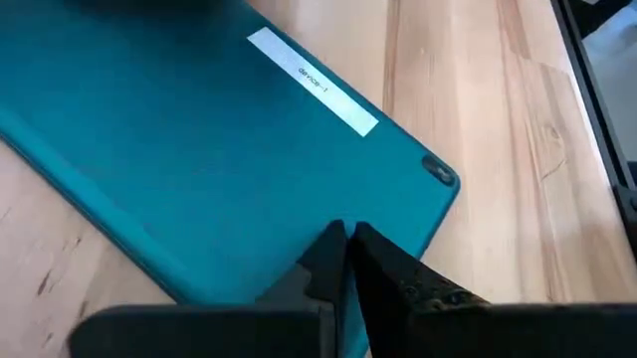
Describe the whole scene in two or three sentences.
A flat teal case with a printed white sticker and a camera cutout near one corner lies on a light wooden surface. Dark gripper fingers reach in from the bottom of the view, near the case's edge. Part of a dark frame is visible along the right side.

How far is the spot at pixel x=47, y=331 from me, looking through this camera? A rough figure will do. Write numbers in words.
Eighty millimetres.

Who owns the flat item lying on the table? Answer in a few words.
Can't tell from the photo.

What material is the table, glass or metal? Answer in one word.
Wood

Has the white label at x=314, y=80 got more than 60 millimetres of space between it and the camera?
Yep.

